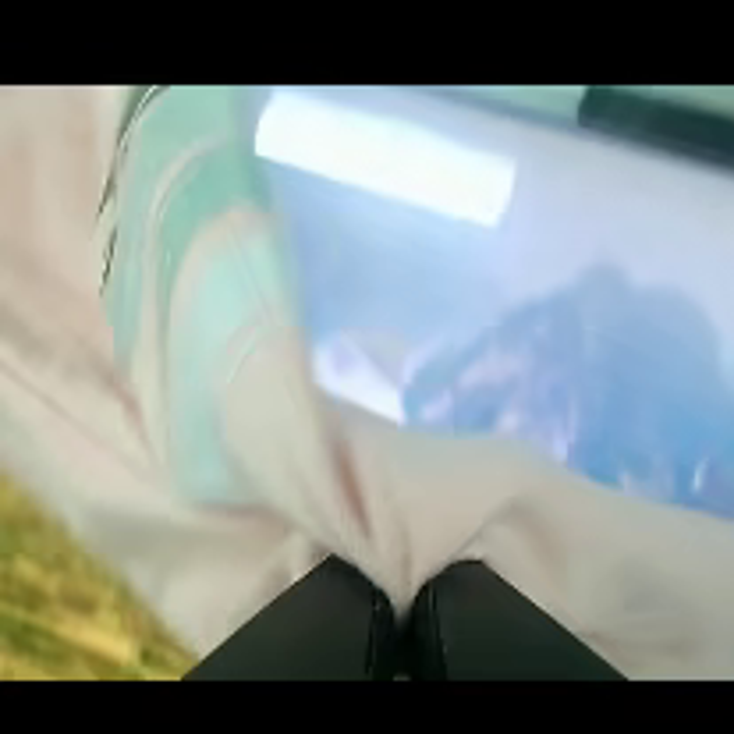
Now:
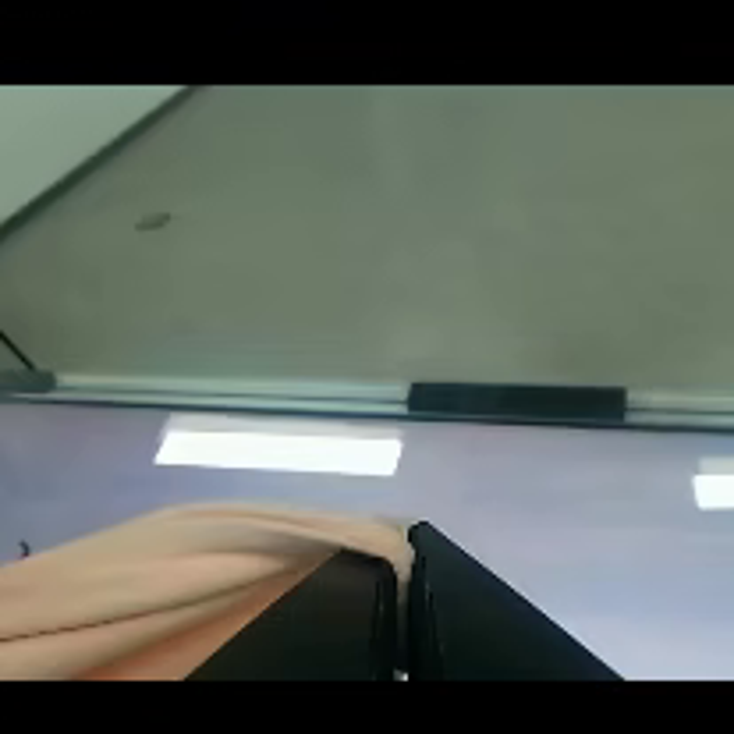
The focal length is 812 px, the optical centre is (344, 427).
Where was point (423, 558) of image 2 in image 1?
on the gripper
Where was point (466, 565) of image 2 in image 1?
on the gripper
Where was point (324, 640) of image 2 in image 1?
on the gripper
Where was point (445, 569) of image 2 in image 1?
on the gripper
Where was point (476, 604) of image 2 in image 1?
on the gripper
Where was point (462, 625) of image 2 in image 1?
on the gripper
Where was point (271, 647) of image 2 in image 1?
on the gripper
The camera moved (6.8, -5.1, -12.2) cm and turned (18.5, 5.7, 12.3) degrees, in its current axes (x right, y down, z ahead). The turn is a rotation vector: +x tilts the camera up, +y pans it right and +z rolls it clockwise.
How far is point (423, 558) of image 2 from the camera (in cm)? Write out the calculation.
In image 1: it moves with the camera, so can't triangulate
Depth ≈ 14.6 cm
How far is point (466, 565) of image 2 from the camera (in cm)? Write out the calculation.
In image 1: it moves with the camera, so can't triangulate
Depth ≈ 13.9 cm
